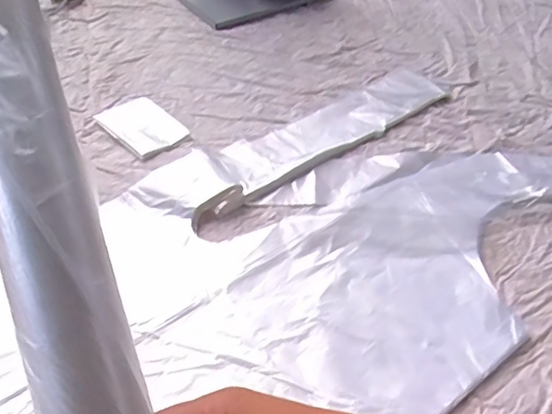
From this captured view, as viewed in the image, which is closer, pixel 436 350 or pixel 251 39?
pixel 436 350

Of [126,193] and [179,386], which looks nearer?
[179,386]

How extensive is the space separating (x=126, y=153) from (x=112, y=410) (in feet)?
1.245

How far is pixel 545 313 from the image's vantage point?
0.452m

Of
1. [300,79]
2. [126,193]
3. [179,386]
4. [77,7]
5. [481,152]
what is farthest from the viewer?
[77,7]

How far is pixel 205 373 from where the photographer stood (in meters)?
0.388

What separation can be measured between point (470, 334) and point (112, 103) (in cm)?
43.1

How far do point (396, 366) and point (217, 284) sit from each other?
0.490 feet

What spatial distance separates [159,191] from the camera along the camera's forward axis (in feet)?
1.625

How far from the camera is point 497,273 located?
1.571 ft

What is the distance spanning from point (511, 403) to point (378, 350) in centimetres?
9.9

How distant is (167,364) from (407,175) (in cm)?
29.8

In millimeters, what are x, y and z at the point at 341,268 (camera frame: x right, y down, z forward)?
(55, 52, 467)

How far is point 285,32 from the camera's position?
2.418 feet

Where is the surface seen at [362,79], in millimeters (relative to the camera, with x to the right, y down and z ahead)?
(105, -154, 671)

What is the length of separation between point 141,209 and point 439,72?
415mm

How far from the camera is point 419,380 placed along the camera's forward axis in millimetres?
399

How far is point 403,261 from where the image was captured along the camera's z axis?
0.472 m

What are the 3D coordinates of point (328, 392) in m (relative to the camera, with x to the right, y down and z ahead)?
(0.037, 0.129, 0.385)

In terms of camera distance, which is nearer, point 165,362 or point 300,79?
point 165,362

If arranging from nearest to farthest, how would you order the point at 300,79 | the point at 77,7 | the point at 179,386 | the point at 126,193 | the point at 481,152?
the point at 179,386 → the point at 126,193 → the point at 481,152 → the point at 300,79 → the point at 77,7

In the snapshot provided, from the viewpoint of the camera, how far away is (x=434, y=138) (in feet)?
1.981

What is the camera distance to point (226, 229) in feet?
1.590
